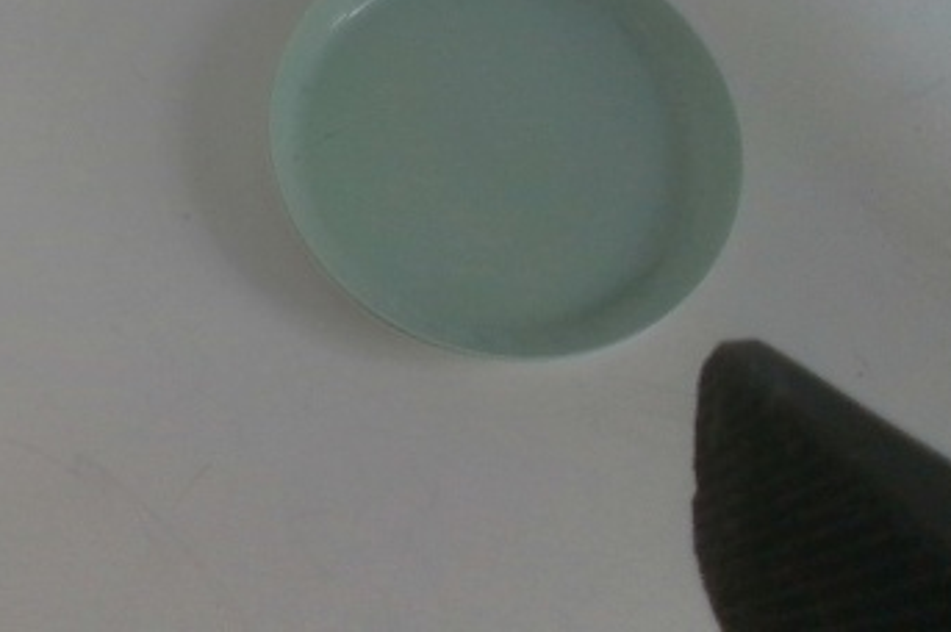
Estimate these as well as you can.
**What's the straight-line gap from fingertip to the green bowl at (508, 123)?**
421 mm.

